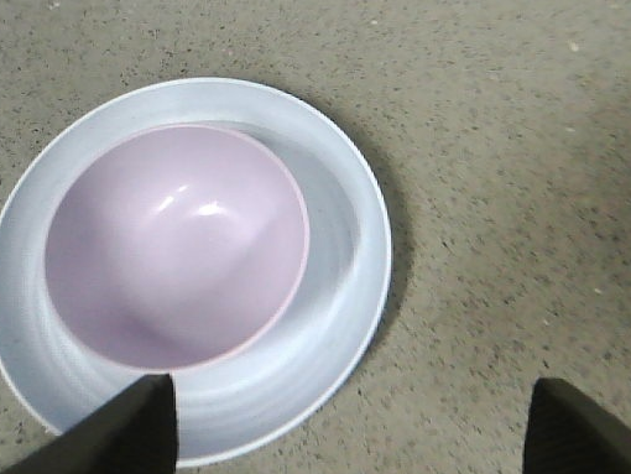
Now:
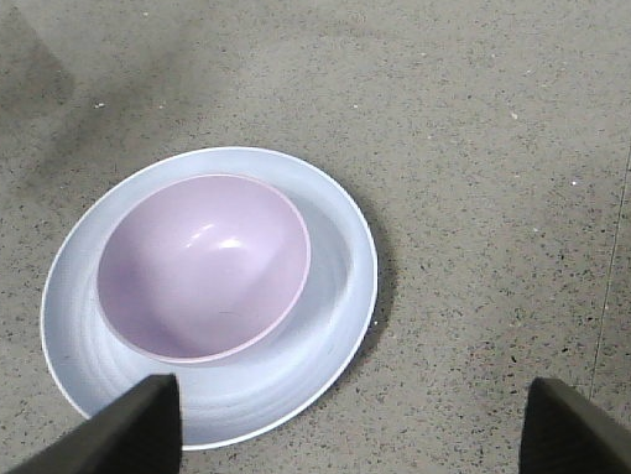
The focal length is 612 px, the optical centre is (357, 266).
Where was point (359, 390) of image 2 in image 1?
[362, 392]
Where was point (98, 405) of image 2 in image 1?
[57, 399]
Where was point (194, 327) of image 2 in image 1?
[170, 307]
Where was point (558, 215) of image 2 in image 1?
[616, 185]
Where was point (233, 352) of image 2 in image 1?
[211, 361]
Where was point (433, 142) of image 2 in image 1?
[467, 77]
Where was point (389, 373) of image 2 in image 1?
[397, 373]
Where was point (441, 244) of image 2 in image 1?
[468, 214]
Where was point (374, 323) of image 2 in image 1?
[383, 313]
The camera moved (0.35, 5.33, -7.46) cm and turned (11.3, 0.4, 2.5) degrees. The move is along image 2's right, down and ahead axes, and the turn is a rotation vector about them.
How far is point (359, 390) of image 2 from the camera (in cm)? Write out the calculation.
Same point in image 1: (362, 392)
Lens distortion: small
Corrected for the turn = (362, 392) rotated by (-11.3, -0.4, -2.5) degrees = (366, 525)
Shift in y = 525 - 390 = 135 px
Pixels from centre = 525 - 266 = 259 px
Depth = (focal length × move down - pixels from centre × move ahead) / shift = (612 × 5.33 - 259 × (-7.46)) / 135 = (3261.96 - (-1932.14)) / 135 = 5194.1 / 135 = 38.5 cm
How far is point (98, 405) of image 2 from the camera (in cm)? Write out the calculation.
Same point in image 1: (57, 399)
Lens distortion: small
Corrected for the turn = (57, 399) rotated by (-11.3, -0.4, -2.5) degrees = (40, 548)
Shift in y = 548 - 405 = 143 px
Pixels from centre = 548 - 266 = 282 px
Depth = (focal length × move down - pixels from centre × move ahead) / shift = (612 × 5.33 - 282 × (-7.46)) / 143 = (3261.96 - (-2103.72)) / 143 = 5365.68 / 143 = 37.5 cm
